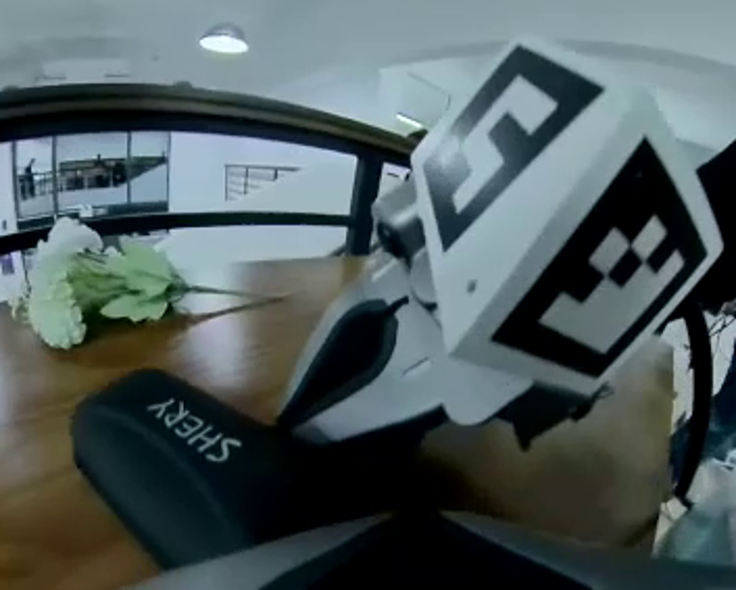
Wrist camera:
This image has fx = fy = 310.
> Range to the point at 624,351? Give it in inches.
3.3 inches
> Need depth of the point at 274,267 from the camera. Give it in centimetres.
50.6 centimetres
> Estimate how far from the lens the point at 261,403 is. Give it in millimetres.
208 millimetres
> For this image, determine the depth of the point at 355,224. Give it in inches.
32.4 inches
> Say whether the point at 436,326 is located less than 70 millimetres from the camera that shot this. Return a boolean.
false
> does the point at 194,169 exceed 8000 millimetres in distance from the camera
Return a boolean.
false
